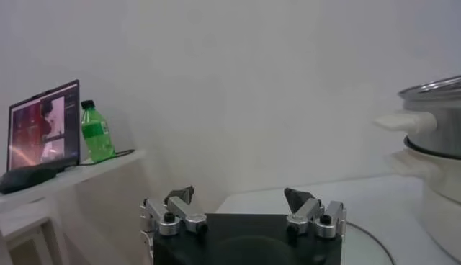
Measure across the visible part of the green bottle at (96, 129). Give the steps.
Actual span ≈ 6.6 cm
Endpoints: (82, 134), (107, 126)
Apparent span = √((107 - 82)² + (134 - 126)²) = 26 px
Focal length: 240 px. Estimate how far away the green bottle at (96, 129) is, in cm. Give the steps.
Distance = focal length · actual span / apparent span = 240 · 6.6 / 26 = 60.9 cm
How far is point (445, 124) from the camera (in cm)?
25.7
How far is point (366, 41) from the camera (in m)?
0.558
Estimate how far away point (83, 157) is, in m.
0.701
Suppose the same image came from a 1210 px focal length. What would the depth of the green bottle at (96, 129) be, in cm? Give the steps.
Distance = focal length · actual span / apparent span = 1210 · 6.6 / 26 = 307.2 cm
